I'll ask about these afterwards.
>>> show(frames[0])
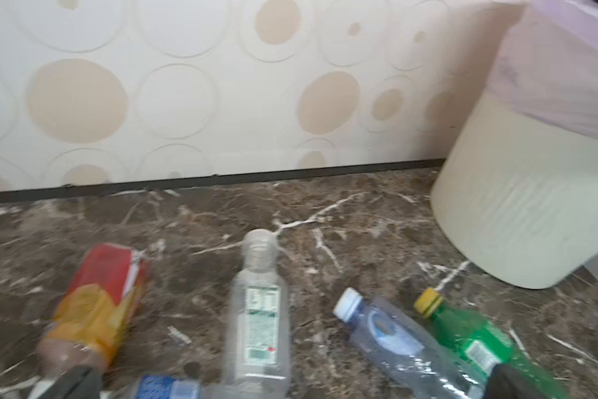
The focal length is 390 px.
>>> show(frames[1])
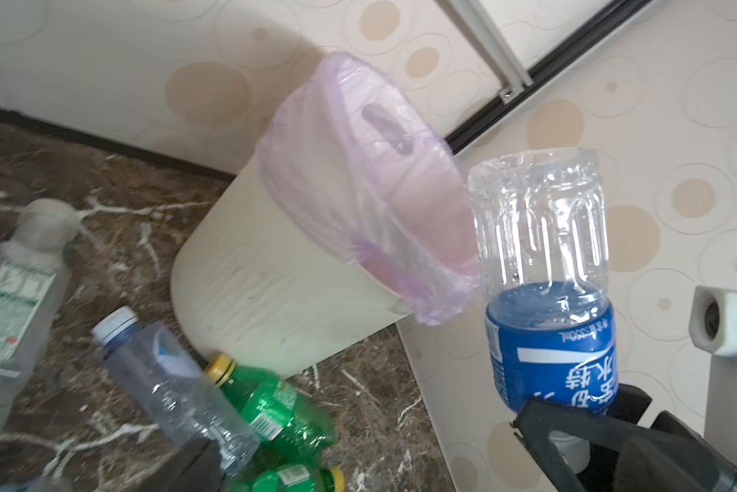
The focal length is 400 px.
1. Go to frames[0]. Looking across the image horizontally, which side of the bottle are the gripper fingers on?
left
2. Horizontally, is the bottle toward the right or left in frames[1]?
left
